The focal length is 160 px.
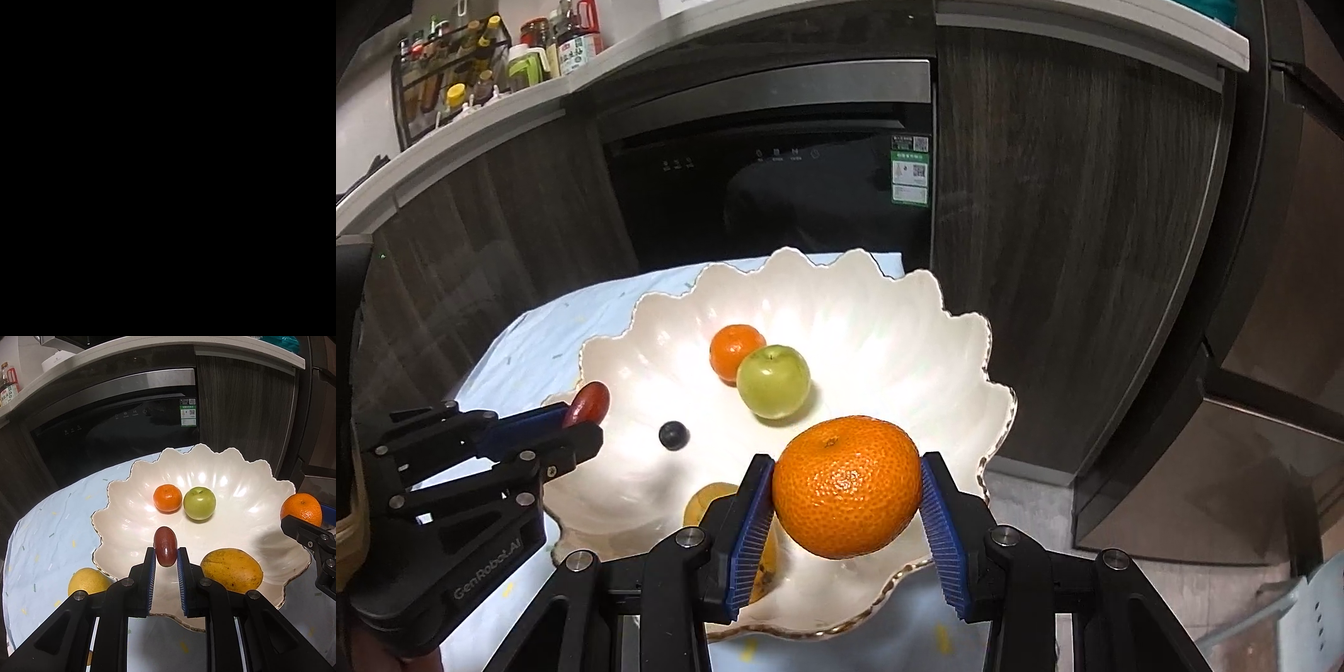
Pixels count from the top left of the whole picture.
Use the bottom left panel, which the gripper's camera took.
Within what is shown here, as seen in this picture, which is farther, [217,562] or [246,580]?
[217,562]

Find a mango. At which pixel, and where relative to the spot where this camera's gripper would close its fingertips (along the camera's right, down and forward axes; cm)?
(231, 569), offset (6.8, 2.6, 1.6)

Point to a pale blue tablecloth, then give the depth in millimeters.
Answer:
[46, 522], 276 millimeters

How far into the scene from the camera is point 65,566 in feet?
0.672

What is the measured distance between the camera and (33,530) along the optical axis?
10.27 inches

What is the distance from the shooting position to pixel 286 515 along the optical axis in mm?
114

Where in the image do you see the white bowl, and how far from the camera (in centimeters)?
(126, 501), 23.9 centimeters

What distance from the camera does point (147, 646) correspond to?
0.127 metres

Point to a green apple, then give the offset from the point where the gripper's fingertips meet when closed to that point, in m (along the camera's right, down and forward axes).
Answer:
[199, 503], offset (0.045, -0.041, 0.083)

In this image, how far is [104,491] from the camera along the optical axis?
321 millimetres

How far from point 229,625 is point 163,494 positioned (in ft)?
0.686

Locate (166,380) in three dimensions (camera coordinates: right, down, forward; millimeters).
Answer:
(-2, -318, 316)

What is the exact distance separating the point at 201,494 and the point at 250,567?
116mm

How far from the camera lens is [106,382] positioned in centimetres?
30.9

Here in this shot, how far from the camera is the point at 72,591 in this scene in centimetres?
13.7

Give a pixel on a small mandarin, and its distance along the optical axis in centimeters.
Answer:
(167,498), 24.0 centimeters

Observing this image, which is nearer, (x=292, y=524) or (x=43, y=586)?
(x=292, y=524)

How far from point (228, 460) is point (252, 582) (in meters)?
0.209

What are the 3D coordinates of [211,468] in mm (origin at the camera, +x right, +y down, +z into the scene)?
(79, -65, 278)

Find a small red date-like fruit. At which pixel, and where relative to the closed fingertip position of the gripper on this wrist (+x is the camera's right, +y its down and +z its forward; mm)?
(165, 550), offset (0, -7, -15)

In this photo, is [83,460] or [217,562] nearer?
[217,562]

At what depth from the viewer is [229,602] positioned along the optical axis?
0.057 metres

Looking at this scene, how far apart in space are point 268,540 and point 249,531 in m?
0.034
